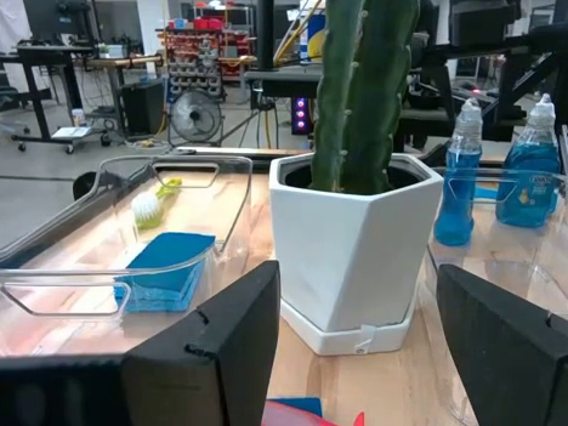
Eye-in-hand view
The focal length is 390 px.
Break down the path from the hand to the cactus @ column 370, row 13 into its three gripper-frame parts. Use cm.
right: 1.7 cm, then up: 8.8 cm, then forward: 17.7 cm
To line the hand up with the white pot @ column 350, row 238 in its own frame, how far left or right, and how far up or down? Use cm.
right: 0.5 cm, then down: 5.8 cm
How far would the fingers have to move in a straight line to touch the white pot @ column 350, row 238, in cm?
16.8 cm
